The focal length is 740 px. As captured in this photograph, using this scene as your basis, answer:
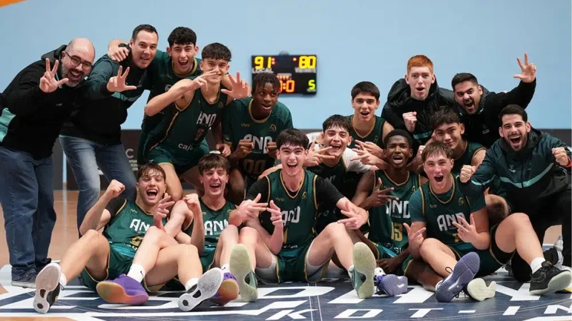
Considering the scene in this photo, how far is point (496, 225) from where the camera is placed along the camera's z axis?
5.32 metres

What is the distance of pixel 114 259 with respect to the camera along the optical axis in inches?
196

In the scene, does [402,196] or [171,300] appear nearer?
[171,300]

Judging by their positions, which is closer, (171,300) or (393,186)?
(171,300)

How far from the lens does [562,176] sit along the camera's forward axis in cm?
566

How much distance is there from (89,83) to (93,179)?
33.8 inches

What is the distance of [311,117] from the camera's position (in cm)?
1348

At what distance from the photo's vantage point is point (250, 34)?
13.3 m

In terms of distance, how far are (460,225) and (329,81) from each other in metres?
8.48

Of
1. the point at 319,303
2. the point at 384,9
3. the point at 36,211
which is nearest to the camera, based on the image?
the point at 319,303

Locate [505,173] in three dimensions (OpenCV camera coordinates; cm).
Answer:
(163, 10, 546)

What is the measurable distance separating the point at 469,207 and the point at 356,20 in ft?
27.7

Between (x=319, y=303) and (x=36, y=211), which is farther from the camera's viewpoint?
(x=36, y=211)

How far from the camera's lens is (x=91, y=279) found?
5.01 m

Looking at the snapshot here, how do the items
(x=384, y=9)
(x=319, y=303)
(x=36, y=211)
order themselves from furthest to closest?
1. (x=384, y=9)
2. (x=36, y=211)
3. (x=319, y=303)

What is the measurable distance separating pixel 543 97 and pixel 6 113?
1029cm

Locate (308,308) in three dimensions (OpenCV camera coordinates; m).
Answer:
(0.14, 0.93, 4.64)

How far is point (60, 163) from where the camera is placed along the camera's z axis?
42.6 ft

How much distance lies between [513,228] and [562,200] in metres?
0.66

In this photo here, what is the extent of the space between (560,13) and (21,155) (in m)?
10.6

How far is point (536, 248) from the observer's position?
16.3 ft

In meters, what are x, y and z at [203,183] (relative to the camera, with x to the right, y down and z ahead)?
(-0.63, 0.18, 5.66)

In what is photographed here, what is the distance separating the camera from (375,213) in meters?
5.89
